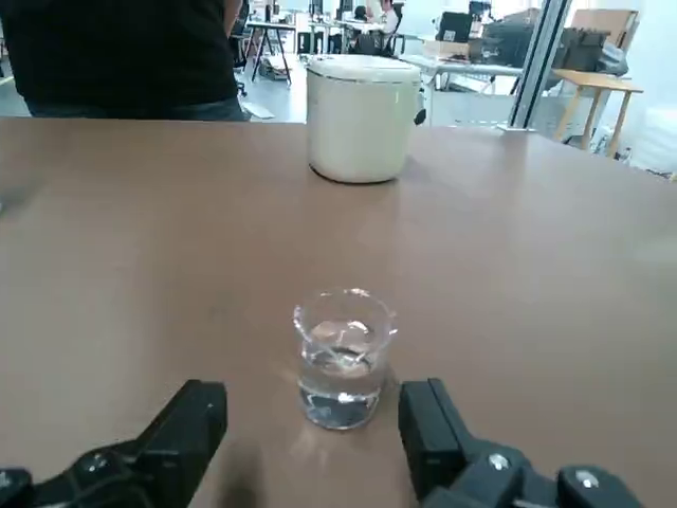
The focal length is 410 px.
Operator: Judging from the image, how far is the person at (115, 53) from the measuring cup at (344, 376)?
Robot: 0.700 meters
